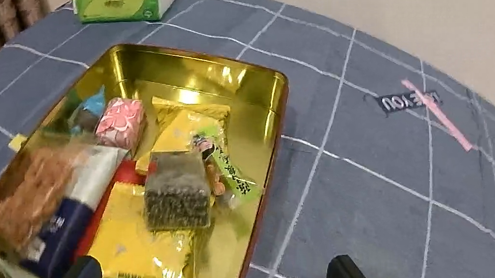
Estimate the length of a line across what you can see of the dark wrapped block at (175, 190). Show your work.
True size ≈ 3.6 cm
Opposite edges: (144, 192), (210, 189)
Size in pixels = √((210 − 144)² + (192 − 189)²) = 66 px
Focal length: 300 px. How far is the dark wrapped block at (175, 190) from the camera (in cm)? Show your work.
Distance from the camera = focal length × true size ÷ size in pixels = 300 × 3.6 ÷ 66 = 16.4 cm
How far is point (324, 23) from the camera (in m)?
0.414
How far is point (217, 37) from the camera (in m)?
0.365
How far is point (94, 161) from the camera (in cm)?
20.6
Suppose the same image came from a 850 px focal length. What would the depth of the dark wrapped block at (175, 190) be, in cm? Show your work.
Distance from the camera = focal length × true size ÷ size in pixels = 850 × 3.6 ÷ 66 = 46.4 cm
